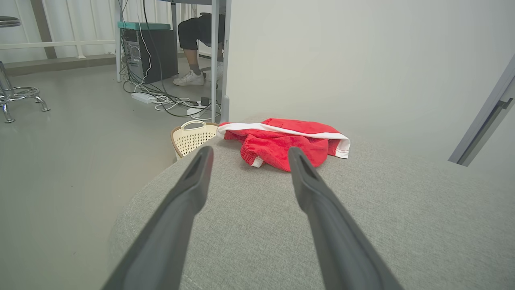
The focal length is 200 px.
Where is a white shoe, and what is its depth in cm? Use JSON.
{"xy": [190, 79], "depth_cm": 201.0}
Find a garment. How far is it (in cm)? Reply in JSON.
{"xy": [267, 137], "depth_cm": 36.5}
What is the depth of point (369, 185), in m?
0.318
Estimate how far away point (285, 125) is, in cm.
41.7
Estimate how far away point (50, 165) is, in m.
0.895
